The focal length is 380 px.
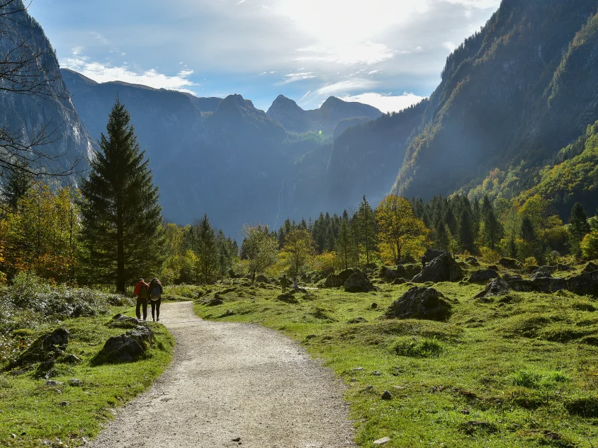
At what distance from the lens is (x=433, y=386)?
1037cm

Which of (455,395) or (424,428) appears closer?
(424,428)

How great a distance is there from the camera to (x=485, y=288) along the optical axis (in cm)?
2608

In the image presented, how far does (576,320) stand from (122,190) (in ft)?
126

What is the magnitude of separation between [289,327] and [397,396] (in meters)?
13.1

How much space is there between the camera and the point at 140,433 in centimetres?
890

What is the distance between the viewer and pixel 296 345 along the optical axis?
61.1 feet

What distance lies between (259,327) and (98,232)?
2379 centimetres

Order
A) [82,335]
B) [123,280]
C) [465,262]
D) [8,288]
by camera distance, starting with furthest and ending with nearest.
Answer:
[465,262]
[123,280]
[8,288]
[82,335]

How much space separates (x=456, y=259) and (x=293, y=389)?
60.8 metres

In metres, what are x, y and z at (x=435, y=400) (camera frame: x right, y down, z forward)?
(3.44, 4.44, 9.41)

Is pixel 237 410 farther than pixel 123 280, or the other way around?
pixel 123 280

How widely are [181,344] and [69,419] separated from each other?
10778 mm

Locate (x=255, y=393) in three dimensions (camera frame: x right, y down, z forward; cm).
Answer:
(-132, 519, 1155)

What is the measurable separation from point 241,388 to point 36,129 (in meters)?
9.32

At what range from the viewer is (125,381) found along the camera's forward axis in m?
12.2

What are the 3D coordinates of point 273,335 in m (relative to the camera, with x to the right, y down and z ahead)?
(-1.39, 6.28, 21.17)

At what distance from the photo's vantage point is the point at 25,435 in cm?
789

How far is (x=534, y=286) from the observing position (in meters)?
25.8

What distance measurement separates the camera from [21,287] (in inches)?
924

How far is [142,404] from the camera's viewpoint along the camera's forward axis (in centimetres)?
1084

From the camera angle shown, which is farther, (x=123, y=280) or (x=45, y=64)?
(x=123, y=280)

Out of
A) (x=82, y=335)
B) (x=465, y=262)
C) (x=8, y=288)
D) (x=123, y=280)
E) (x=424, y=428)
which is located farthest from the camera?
(x=465, y=262)
